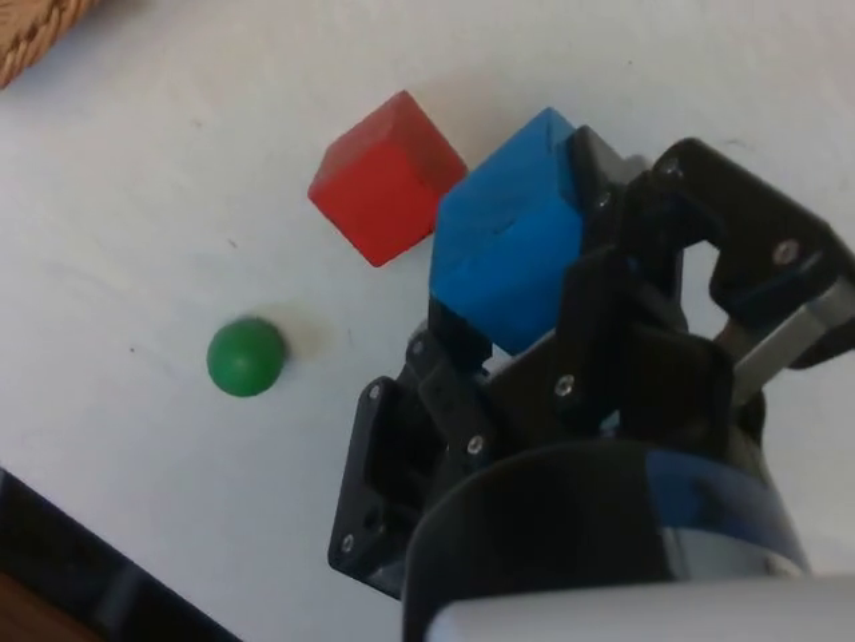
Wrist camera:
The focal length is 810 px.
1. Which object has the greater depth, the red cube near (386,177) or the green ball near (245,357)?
Looking at the red cube near (386,177) and the green ball near (245,357), the one further back is the green ball.
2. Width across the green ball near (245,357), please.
Measured across, the green ball near (245,357) comes to 4.2 centimetres.
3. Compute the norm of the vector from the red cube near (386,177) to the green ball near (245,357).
The distance from the red cube near (386,177) to the green ball near (245,357) is 15.0 centimetres.
